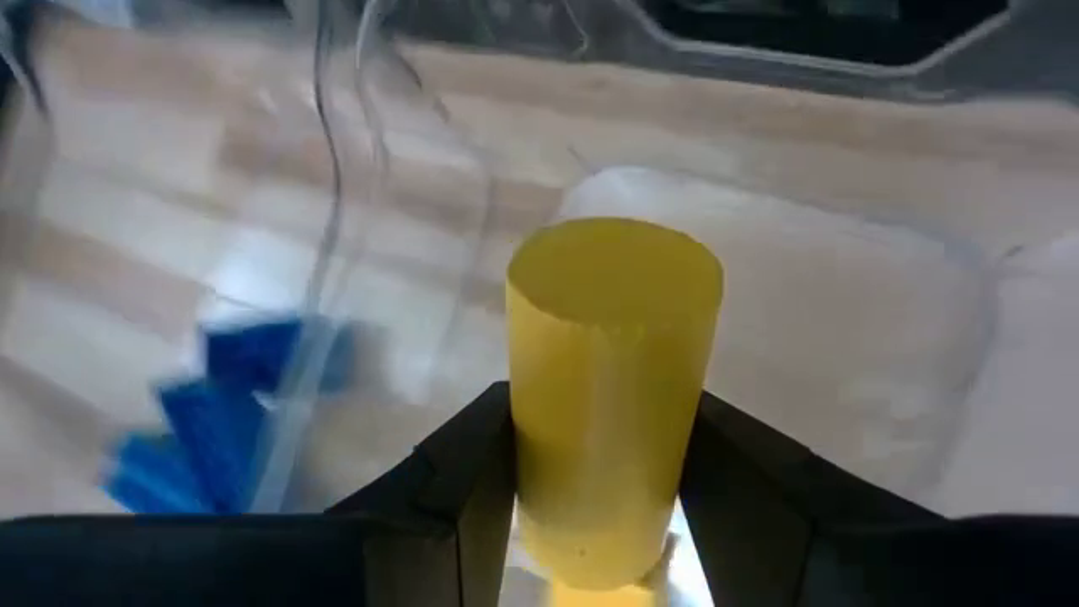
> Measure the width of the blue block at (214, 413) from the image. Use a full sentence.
From the image, the width of the blue block at (214, 413) is estimated at 3 cm.
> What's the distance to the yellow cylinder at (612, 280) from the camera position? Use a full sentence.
As far as I can tell, the yellow cylinder at (612, 280) is 7 cm from the camera.
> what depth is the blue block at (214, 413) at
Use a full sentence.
From the viewpoint of this photo, the blue block at (214, 413) is 22 cm away.
